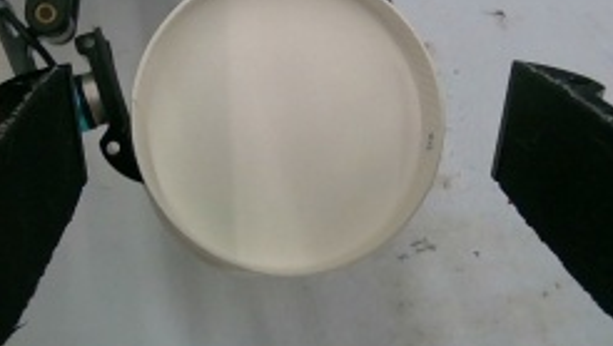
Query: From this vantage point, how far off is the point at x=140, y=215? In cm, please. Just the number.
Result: 21.4
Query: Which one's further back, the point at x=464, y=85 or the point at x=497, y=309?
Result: point at x=464, y=85
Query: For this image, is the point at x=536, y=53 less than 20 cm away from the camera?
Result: No.
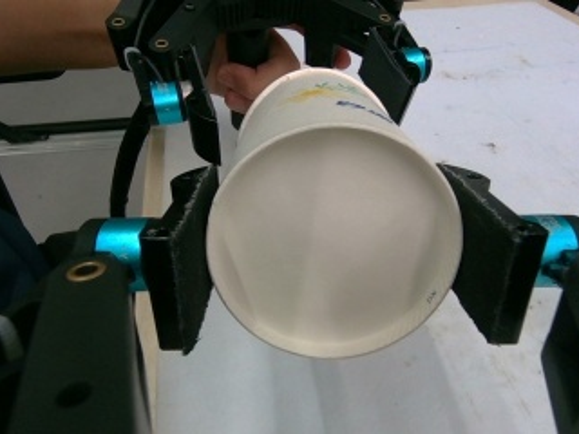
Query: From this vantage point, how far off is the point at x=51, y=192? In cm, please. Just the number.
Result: 113.2
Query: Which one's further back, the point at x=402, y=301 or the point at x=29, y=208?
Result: point at x=29, y=208
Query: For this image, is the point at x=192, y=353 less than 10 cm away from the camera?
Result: No.
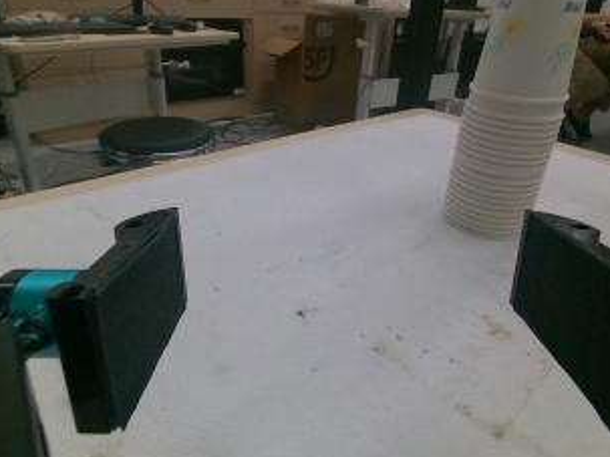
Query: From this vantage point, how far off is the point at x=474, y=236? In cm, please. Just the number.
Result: 36.0
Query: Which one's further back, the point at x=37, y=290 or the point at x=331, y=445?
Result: point at x=331, y=445
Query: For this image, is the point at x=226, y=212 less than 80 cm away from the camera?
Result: Yes.
